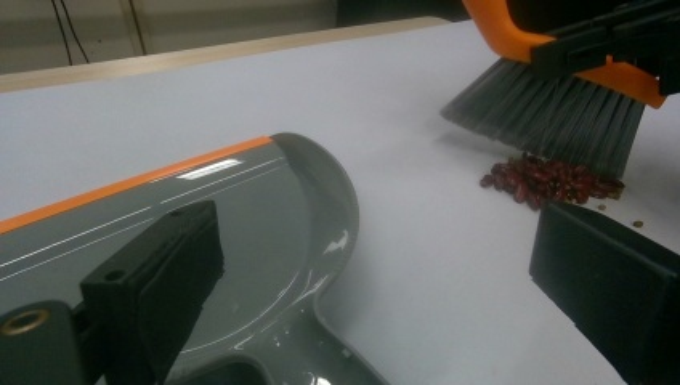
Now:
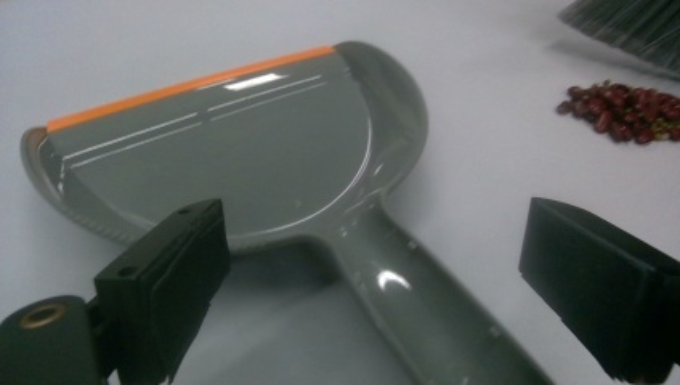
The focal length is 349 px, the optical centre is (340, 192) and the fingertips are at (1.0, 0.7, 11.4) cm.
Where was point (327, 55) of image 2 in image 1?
[267, 144]
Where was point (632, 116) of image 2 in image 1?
[544, 185]
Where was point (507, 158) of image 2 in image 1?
[441, 235]
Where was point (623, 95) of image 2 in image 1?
[533, 167]
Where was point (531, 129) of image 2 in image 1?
[460, 204]
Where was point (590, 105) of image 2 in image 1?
[508, 177]
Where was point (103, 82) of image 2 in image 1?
[36, 184]
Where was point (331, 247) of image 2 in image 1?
[261, 366]
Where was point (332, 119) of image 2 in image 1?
[274, 210]
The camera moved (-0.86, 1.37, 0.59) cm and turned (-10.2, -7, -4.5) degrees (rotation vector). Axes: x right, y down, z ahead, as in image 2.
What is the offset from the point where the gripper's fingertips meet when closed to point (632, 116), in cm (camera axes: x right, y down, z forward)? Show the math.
Match in image 1: (544, 185)
Lens distortion: small, but there's too little parallax to triangulate reliably
Depth ≈ 21.3 cm
Right of the camera ≈ 18.0 cm
Down from the camera ≈ -4.7 cm
From the fingertips = (right, down, depth) - fingertips = (18.0, -4.7, 21.3) - (1.0, 0.7, 11.4) = (17.0, -5.4, 9.9) cm
Between the fingers? no
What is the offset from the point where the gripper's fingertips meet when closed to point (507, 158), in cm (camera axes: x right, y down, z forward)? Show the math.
Match in image 1: (441, 235)
Lens distortion: small
Corrected for the turn = (441, 235) rotated by (10.2, 7, 4.5) degrees = (487, 183)
Parallax in y = 183 - 158 = 25 px
Pixels from centre = 183 - 192 = -9 px
Depth = (focal length * move down - pixels from centre * move ahead) / parallax = (349 * 1.37 - (-9) * 0.59) / 25 = (478.13 - (-5.31)) / 25 = 483.44 / 25 = 19.3 cm
Right of the camera = (x - centre x) * depth / focal length = (507 - 340) * 19.3 / 349 = 9.2 cm
Down from the camera = (y - centre y) * depth / focal length = (158 - 192) * 19.3 / 349 = -1.9 cm
From the fingertips = (right, down, depth) - fingertips = (9.2, -1.9, 19.3) - (1.0, 0.7, 11.4) = (8.2, -2.6, 7.9) cm
Between the fingers? no
